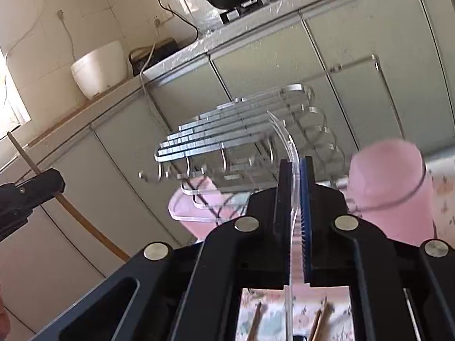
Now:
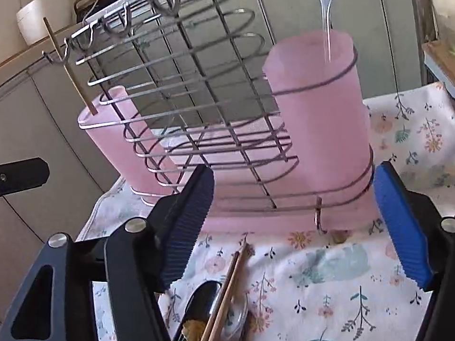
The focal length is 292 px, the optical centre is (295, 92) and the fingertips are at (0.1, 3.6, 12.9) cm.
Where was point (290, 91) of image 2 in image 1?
[371, 209]
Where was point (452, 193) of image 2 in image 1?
out of view
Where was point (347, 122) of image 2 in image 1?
[417, 227]
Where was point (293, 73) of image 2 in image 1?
[372, 189]
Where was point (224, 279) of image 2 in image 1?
[309, 334]
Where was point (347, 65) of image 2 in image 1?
[418, 182]
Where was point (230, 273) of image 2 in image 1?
[314, 328]
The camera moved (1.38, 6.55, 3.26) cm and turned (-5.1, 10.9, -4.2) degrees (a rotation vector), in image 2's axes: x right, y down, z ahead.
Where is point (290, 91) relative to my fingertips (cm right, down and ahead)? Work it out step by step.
Match in image 1: (371, 209)
Lens distortion: too large to triangulate
Depth by eye ≈ 16.7 cm
Right of the camera = (x - centre x) · depth / focal length = (290 - 295) · 16.7 / 292 = -0.3 cm
Down from the camera = (y - centre y) · depth / focal length = (91 - 92) · 16.7 / 292 = -0.1 cm
From the fingertips = (right, down, depth) - fingertips = (-0.3, -0.1, 16.7) - (0.1, 3.6, 12.9) = (-0.4, -3.7, 3.8) cm
Would the fingertips close on that exact spot? no
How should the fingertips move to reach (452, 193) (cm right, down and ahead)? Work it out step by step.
Match in image 1: out of view, so can't triangulate
Depth by eye ≈ 22.4 cm
Right of the camera ≈ 14.2 cm
Down from the camera ≈ 9.1 cm
From the fingertips = (right, down, depth) - fingertips = (14.2, 9.1, 22.4) - (0.1, 3.6, 12.9) = (14.1, 5.5, 9.5) cm
Would the fingertips close on that exact spot? no
